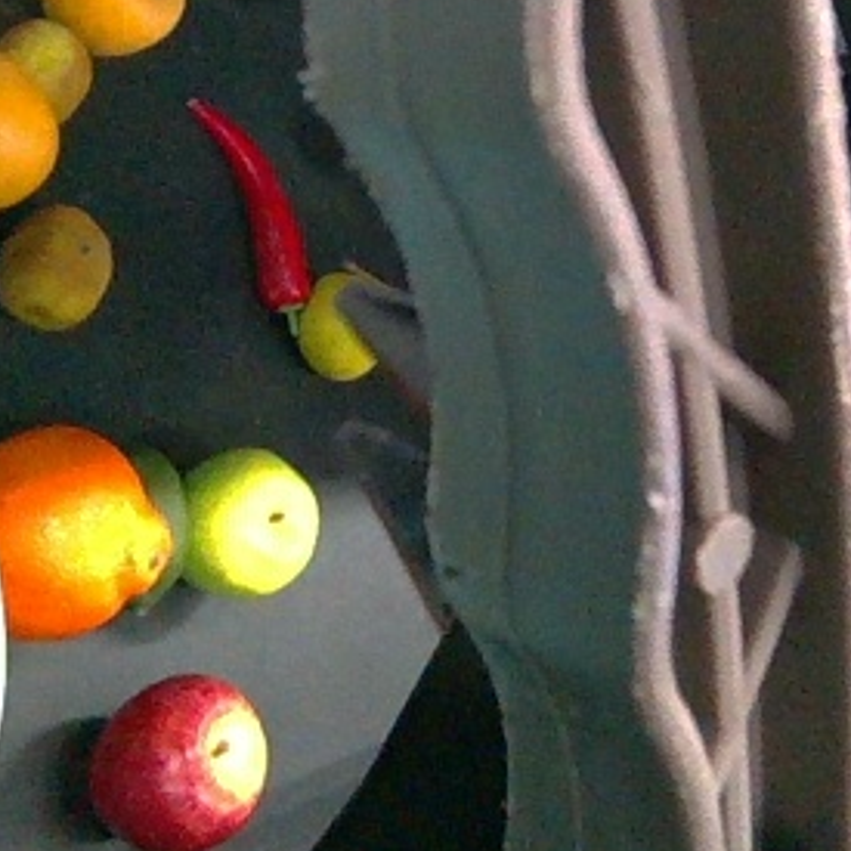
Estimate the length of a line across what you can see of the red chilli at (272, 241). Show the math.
Physical span ≈ 13.8 cm
Edge pixels: (226, 116), (298, 311)
Apparent span = sqrt((298 - 226)^2 + (311 - 116)^2) = 208 px
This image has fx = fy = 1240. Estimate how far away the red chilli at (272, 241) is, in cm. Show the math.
Depth = focal length * physical span / apparent span = 1240 * 13.8 / 208 = 82.3 cm
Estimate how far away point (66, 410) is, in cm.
63.0
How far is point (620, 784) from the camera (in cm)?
6.2
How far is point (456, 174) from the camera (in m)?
0.063
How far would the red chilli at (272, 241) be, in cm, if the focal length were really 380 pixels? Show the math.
Depth = focal length * physical span / apparent span = 380 * 13.8 / 208 = 25.2 cm
